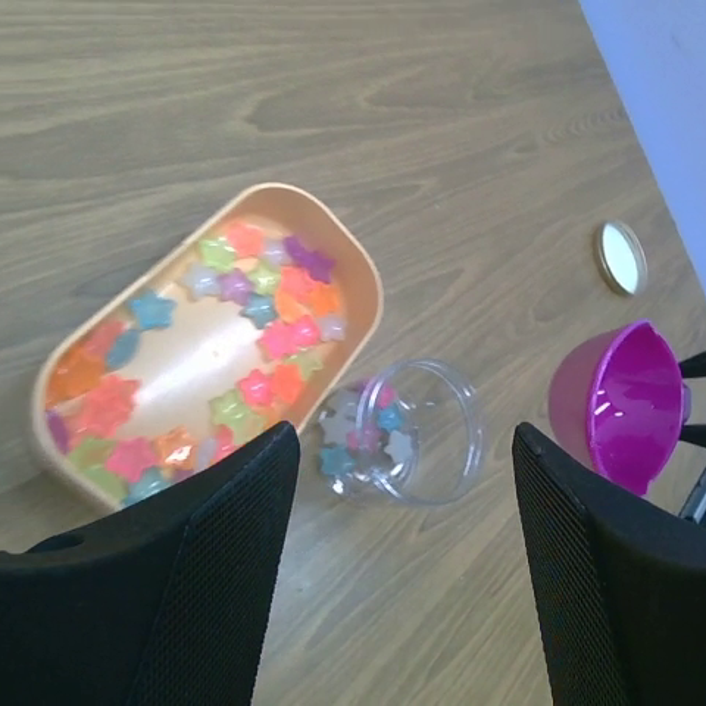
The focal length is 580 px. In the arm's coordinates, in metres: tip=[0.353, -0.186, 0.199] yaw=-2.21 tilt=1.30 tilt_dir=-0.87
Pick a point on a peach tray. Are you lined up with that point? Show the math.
Peach tray: pixel (191, 361)
Spot straight below the gripper: (178, 494)
Error right in the picture ≈ -0.005 m (as if seen from straight overhead; perspective puts the point's pixel right of the landing spot)
Error up in the picture ≈ 0.066 m
Picture right, in the arm's axes = (cos(yaw), sin(yaw)) = (cos(-2.21), sin(-2.21)) = (-0.597, -0.803)
Picture up, in the arm's axes = (-sin(yaw), cos(yaw)) = (0.803, -0.597)
Move = error right × picture right + error up × picture up = -0.005 × (-0.597, -0.803) + 0.066 × (0.803, -0.597) = (0.056, -0.035) m
Goal = tip + move = (0.353, -0.186) + (0.056, -0.035) = (0.409, -0.221) m
Distance to move = √(0.056² + (-0.035)²) = 0.066 m
Lined up (within 0.02 m)? 0.066 ≥ 0.02, so no
